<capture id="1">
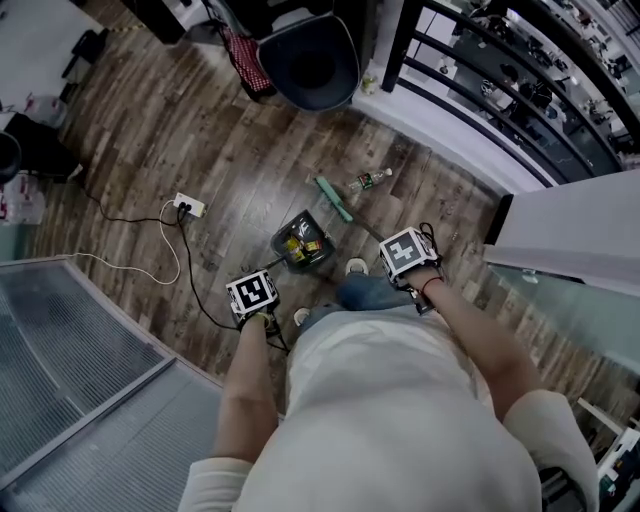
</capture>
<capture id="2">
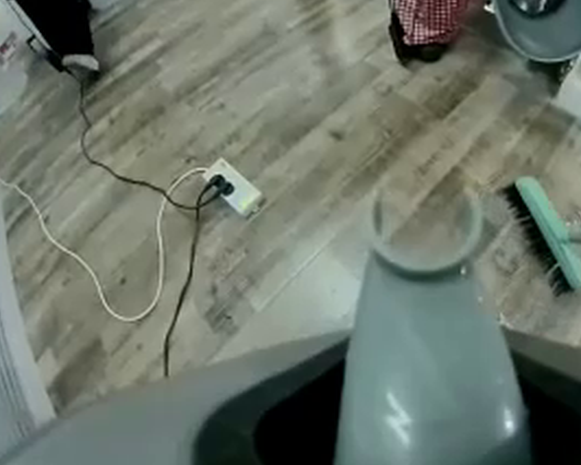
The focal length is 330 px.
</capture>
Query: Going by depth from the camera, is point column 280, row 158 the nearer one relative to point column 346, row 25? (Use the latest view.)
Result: yes
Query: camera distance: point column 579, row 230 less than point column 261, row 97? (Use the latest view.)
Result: yes
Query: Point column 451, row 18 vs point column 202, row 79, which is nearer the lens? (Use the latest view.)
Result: point column 451, row 18
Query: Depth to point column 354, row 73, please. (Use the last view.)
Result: 39.3in
